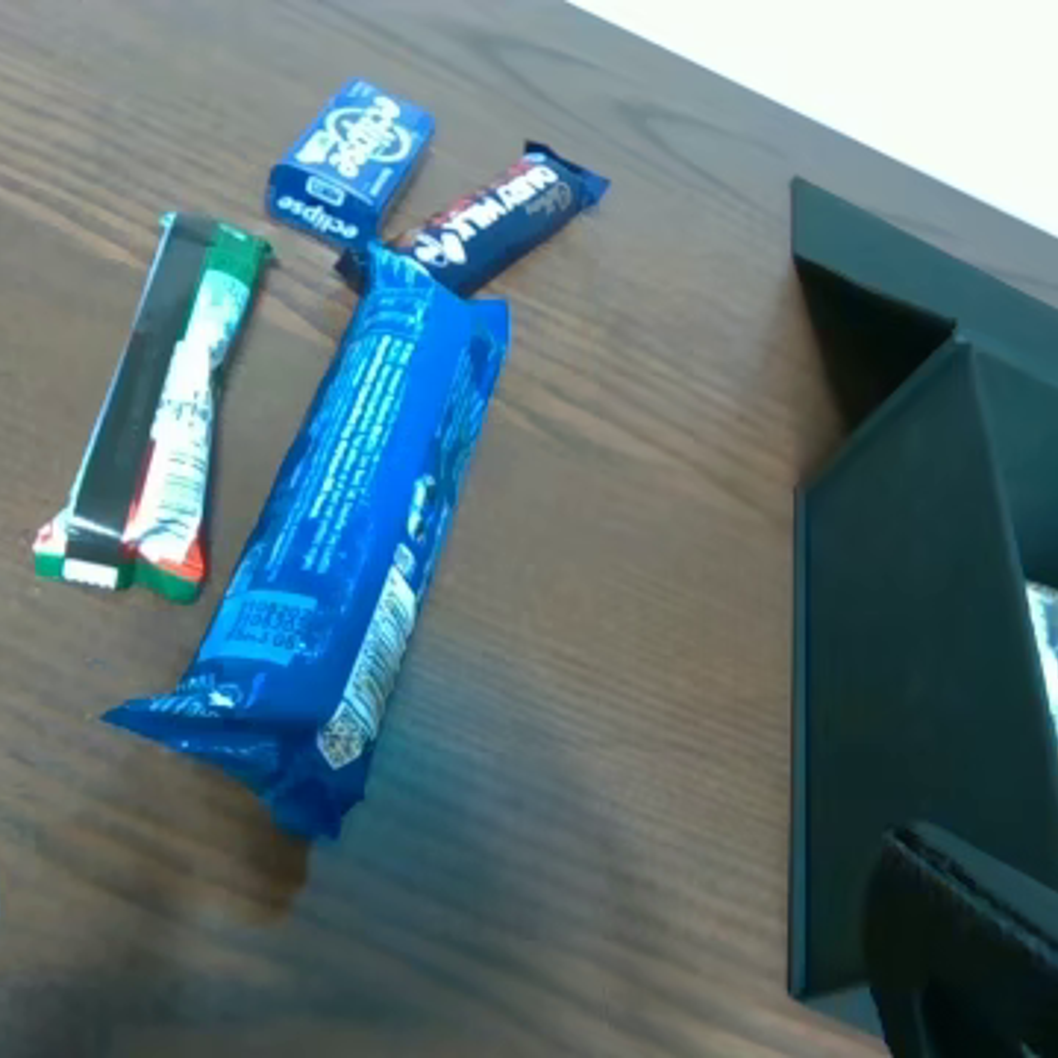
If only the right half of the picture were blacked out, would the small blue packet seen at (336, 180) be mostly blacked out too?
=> no
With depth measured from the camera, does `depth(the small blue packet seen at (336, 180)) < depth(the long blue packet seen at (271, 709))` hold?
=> no
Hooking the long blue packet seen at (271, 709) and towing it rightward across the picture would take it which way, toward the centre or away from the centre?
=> toward the centre
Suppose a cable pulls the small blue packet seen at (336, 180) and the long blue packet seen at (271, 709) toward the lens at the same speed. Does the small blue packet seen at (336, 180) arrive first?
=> no
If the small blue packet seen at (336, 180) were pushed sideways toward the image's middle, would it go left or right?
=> right
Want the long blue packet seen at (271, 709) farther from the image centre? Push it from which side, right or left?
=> right
